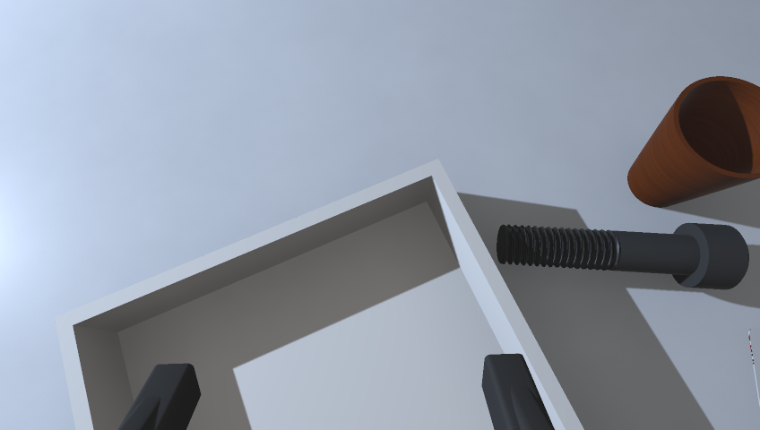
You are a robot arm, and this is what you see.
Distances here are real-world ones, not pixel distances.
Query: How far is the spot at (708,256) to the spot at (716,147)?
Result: 5.9 cm
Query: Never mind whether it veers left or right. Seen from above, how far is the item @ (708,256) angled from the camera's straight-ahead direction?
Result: 82°
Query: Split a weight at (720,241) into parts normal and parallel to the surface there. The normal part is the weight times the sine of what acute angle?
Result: 79°
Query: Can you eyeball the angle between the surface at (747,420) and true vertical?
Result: 90°
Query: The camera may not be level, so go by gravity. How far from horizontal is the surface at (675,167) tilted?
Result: 81°
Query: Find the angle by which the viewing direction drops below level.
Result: 71°
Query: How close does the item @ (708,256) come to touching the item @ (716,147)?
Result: 1.2 cm
